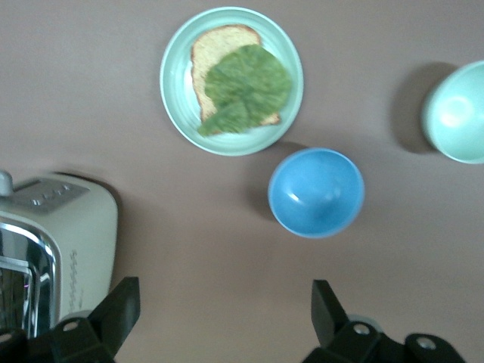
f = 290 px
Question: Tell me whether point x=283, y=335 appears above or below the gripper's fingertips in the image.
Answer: In the image, point x=283, y=335 is below the gripper's fingertips.

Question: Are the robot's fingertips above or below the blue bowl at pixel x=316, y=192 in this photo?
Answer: In the photo, the robot's fingertips are below the blue bowl at pixel x=316, y=192.

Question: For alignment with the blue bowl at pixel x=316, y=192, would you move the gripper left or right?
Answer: For the blue bowl at pixel x=316, y=192, it's right.

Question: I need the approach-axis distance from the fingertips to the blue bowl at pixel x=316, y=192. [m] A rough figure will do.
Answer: 0.31 metres from the fingertips.

